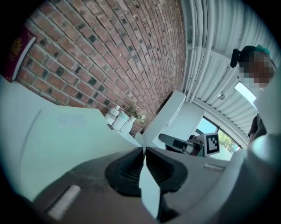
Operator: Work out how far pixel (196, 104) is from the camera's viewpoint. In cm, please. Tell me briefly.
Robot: The distance between the lens and pixel (196, 104) is 198.5 cm.
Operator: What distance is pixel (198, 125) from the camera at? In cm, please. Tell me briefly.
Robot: The distance from the camera to pixel (198, 125) is 175.2 cm.
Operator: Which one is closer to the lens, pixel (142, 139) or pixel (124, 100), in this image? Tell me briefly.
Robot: In the depth comparison of pixel (142, 139) and pixel (124, 100), the closer one is pixel (124, 100).
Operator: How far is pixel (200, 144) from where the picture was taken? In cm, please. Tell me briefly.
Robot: The depth of pixel (200, 144) is 13.9 cm.
